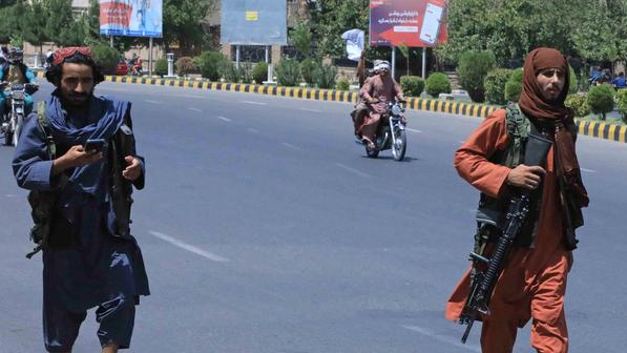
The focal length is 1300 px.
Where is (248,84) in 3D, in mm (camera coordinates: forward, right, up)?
(41861, -2097, 2960)

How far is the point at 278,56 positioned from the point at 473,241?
49703 mm

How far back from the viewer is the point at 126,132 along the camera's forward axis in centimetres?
508

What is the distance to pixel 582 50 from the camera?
43.9 metres

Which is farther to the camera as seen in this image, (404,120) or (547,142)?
(404,120)

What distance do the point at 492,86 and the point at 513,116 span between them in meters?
25.4

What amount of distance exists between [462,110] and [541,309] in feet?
83.6

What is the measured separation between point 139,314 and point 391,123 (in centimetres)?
1013

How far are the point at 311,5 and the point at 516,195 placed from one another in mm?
56393

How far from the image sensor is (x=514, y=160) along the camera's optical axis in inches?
205

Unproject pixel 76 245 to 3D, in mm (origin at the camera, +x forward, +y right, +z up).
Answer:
(5071, -925, -268)

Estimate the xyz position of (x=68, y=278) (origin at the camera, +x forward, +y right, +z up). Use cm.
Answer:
(511, -96, -40)

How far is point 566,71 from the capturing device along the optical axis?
5.16 metres

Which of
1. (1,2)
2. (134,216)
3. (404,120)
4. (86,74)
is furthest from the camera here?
(1,2)

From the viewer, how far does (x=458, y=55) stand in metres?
40.2

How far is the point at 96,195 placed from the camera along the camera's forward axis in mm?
5070

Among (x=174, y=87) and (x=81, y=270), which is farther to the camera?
(x=174, y=87)

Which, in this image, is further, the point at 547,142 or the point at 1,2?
the point at 1,2

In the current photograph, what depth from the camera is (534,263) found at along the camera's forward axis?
5216 mm

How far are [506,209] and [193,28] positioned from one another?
5267 cm

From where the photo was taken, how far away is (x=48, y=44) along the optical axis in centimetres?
6232

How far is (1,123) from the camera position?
59.7 feet

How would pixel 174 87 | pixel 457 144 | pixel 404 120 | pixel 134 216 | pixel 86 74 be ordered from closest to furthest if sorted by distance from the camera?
pixel 86 74, pixel 134 216, pixel 404 120, pixel 457 144, pixel 174 87
